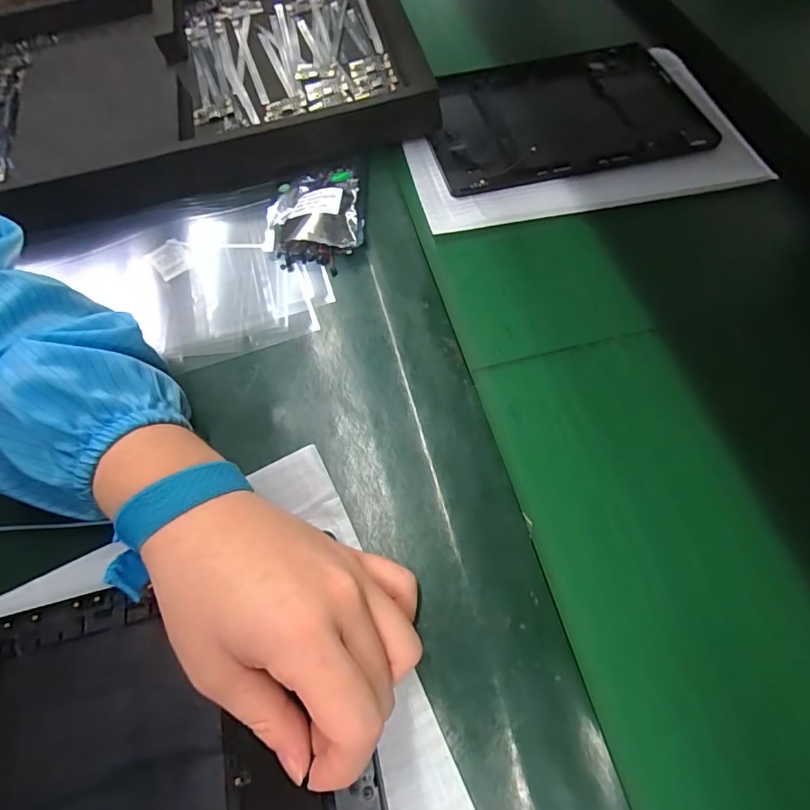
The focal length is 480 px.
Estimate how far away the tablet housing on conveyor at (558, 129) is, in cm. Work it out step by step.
Endpoints: (430, 144), (689, 98)
Real size ~ 23.5 cm
Apparent size = sqrt((689 - 430)**2 + (144 - 98)**2) = 263 px
Depth = focal length * real size / apparent size = 480 * 23.5 / 263 = 42.9 cm
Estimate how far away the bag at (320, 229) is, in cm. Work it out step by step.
Endpoints: (331, 170), (331, 277)
Real size ~ 8.1 cm
Apparent size = 277 - 170 = 107 px
Depth = focal length * real size / apparent size = 480 * 8.1 / 107 = 36.3 cm
